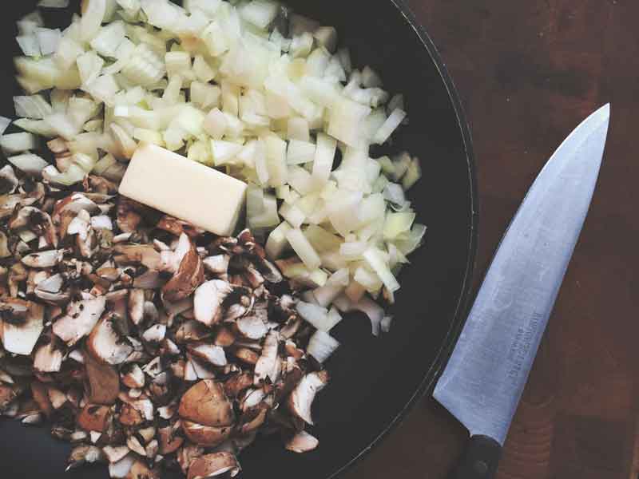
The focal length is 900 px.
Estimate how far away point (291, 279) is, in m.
0.47
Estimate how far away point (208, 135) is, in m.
0.47
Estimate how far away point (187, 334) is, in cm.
44.6
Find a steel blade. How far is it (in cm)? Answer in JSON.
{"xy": [522, 287], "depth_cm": 48.1}
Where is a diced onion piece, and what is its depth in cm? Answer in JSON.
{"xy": [275, 160], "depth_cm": 46.2}
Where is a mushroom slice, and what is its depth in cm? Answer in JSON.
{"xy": [185, 277], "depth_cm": 44.0}
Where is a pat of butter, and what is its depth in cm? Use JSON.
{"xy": [184, 189], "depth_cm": 45.8}
